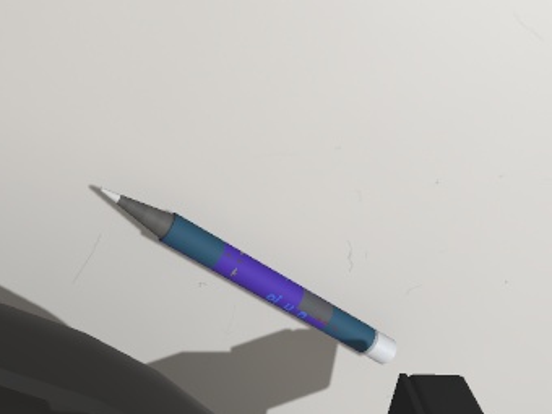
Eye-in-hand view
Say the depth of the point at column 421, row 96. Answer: ~5.2 inches
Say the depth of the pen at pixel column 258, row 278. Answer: ~5.4 inches
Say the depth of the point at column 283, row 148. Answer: ~5.2 inches
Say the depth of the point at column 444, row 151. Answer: ~5.4 inches
